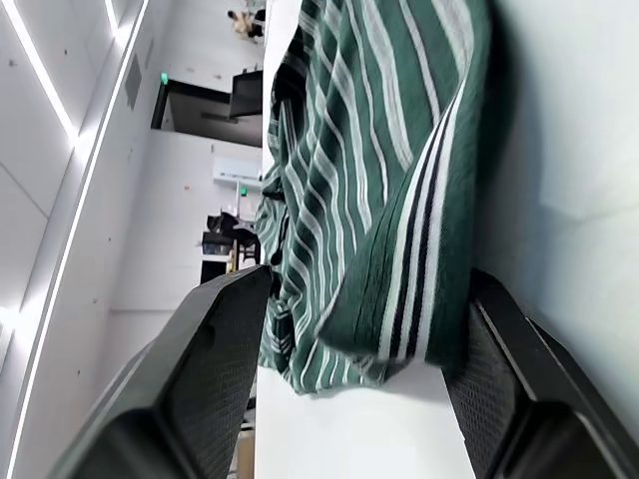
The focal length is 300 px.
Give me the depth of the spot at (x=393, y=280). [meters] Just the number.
0.074
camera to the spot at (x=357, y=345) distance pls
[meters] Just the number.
0.080
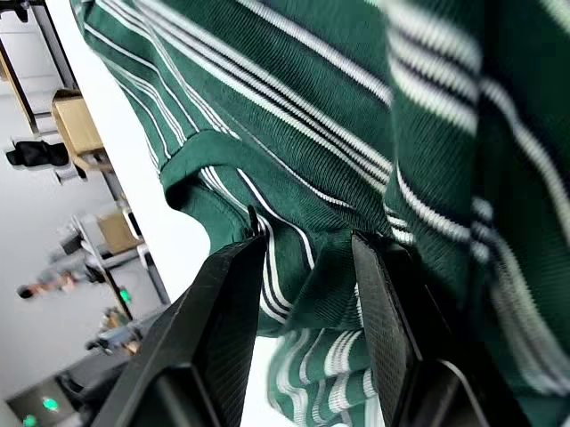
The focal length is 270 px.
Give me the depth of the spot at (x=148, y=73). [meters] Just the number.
0.172
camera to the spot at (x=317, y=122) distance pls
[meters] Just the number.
0.083
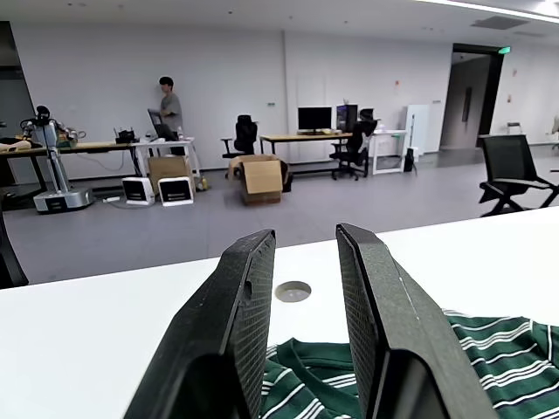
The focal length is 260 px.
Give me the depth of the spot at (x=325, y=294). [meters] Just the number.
0.391
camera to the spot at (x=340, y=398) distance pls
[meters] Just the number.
0.237
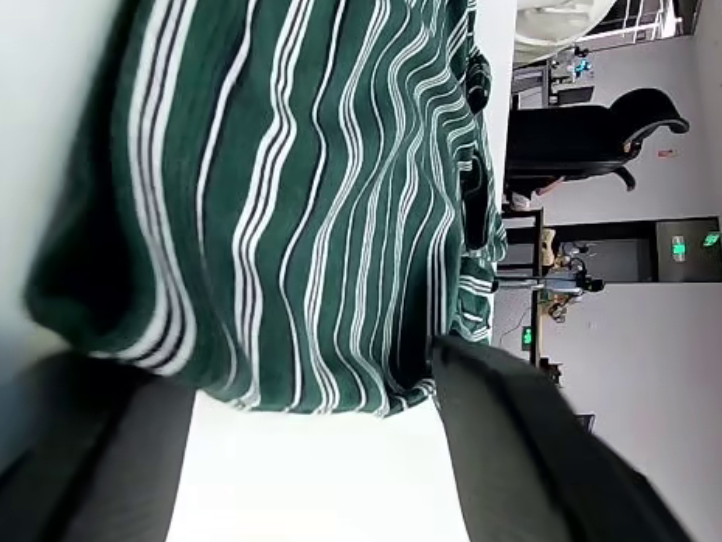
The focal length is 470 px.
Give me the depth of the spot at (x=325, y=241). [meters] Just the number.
0.120
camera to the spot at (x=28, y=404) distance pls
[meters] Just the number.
0.063
